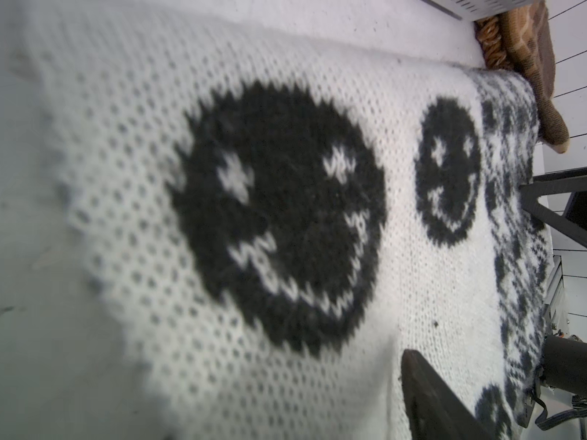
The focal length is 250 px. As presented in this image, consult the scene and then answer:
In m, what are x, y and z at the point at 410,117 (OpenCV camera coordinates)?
(0.049, -0.040, 0.099)

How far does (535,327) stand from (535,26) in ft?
1.051

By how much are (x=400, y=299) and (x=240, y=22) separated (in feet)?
0.375

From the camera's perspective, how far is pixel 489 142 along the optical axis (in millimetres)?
149

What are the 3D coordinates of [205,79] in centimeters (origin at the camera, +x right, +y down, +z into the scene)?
(-2.2, -3.4, 6.5)

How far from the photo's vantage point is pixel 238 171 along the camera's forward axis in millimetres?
65

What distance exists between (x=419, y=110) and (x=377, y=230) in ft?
0.176

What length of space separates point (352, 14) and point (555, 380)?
0.449m

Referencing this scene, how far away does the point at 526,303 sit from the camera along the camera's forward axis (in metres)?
0.187

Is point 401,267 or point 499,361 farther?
point 499,361

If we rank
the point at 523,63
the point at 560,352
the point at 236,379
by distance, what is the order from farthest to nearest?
the point at 560,352 > the point at 523,63 > the point at 236,379

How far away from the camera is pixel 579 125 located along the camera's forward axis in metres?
0.442

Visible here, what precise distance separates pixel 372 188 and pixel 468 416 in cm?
6.8

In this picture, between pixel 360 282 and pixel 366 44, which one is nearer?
pixel 360 282

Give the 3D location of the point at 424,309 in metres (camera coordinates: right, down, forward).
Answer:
(0.063, 0.040, 0.112)

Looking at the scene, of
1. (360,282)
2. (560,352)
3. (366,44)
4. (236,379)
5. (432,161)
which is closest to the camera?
(236,379)

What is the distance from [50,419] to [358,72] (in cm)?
12.5

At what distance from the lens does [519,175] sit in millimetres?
187

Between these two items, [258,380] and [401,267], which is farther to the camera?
[401,267]

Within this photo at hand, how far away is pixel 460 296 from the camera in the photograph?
0.128 m

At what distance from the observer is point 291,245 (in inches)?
2.86

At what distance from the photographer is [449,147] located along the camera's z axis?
0.130m

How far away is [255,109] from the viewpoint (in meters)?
0.068
